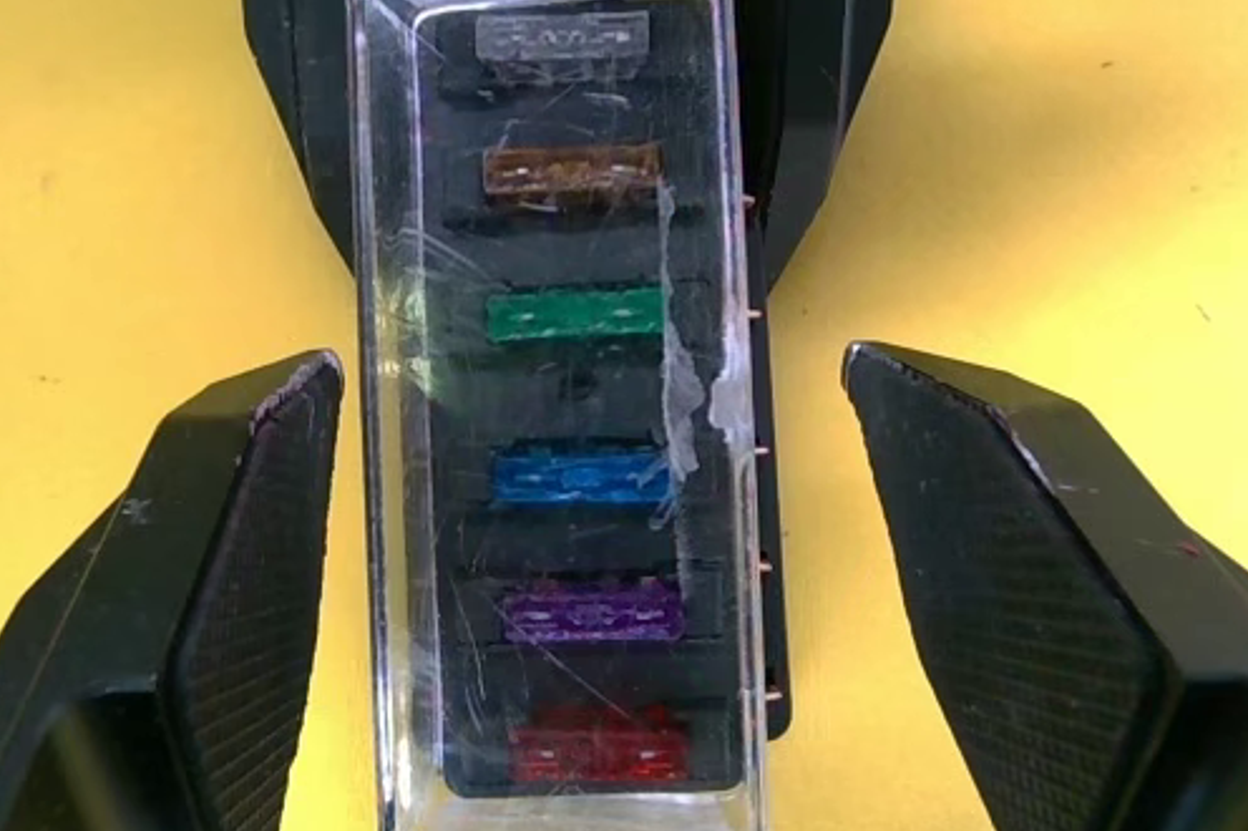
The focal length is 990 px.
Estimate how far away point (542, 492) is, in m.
0.108
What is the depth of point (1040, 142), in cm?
14.0
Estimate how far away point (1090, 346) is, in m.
0.138
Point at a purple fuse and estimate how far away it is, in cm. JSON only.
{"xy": [554, 610], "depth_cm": 10.8}
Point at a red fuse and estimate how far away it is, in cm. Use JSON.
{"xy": [572, 744], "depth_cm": 10.7}
